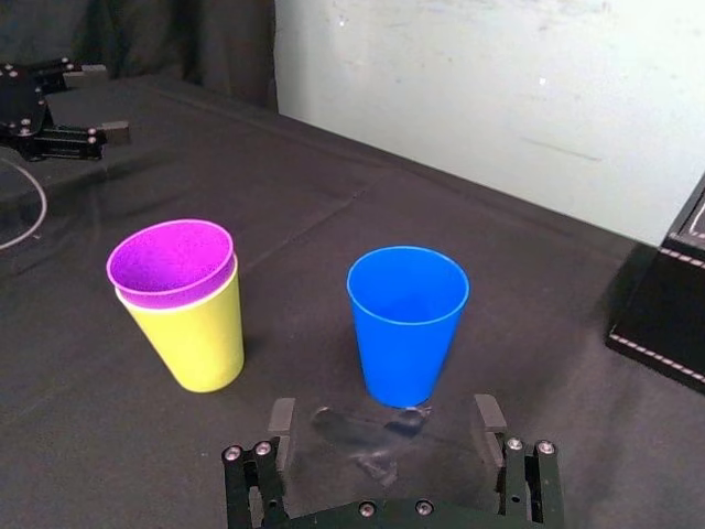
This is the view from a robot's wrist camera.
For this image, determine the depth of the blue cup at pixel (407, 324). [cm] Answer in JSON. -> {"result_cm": 20.5}
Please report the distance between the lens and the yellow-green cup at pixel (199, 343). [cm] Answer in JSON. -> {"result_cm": 23.5}
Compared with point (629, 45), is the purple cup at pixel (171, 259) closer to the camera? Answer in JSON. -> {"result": true}
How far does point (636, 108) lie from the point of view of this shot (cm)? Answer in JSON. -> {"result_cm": 56.2}
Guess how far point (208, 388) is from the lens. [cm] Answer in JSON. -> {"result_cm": 26.8}
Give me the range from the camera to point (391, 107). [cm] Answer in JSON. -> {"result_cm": 82.6}
